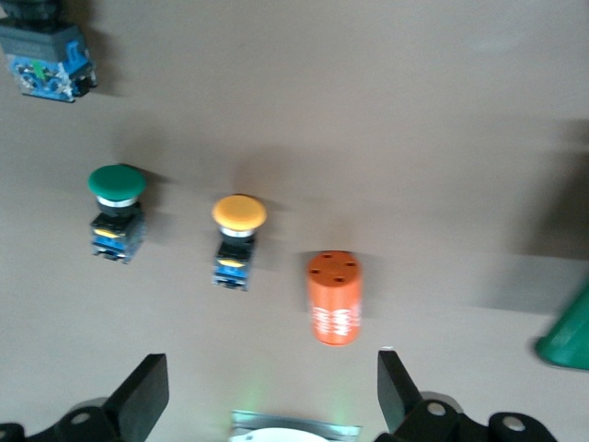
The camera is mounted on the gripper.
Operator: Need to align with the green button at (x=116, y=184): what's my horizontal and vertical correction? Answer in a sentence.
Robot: Centering the claw on the green button at (x=116, y=184) means moving it 12.6 centimetres to the left and 8.3 centimetres up.
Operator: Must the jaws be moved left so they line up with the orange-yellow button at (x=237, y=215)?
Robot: yes
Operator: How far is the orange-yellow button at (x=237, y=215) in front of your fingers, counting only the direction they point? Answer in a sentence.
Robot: Along where the gripper points, the separation between its tips and the orange-yellow button at (x=237, y=215) is 11.3 centimetres.
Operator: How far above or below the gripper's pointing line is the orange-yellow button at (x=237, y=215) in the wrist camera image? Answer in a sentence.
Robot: From the hand camera's perspective, the orange-yellow button at (x=237, y=215) is offset from the gripper centerline by 6.0 centimetres up.
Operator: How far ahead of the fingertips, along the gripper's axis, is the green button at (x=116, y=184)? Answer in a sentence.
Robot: Looking down the gripper's axis, the fingertips are behind the green button at (x=116, y=184) by 10.9 centimetres.
